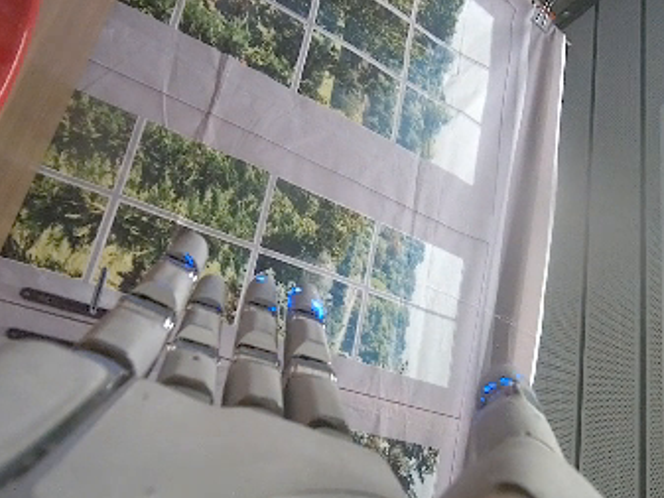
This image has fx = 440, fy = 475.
[request] Estimate the depth separation of the spot at pixel [651, 294] relative to the spot at pixel [444, 341]. [mm] A rough figure will do. Leave out the unit.
[reply] 566
[request] Is the spot at pixel [225, 197] more than 1200 millimetres from where the picture was taken? Return a boolean.
[reply] false
[request] What's the camera depth reading for the spot at pixel [631, 89]? [mm] A rough figure will do. Leave out the unit.
[reply] 1729
[request] Which one is closer to the lens, the spot at pixel [156, 67] or the spot at pixel [422, 280], in this image?
[reply] spot at pixel [156, 67]
[request] Please tell me the depth of the spot at pixel [328, 83] as seen from the camera. [mm] A rough figure will do. Leave out the unit.
[reply] 804
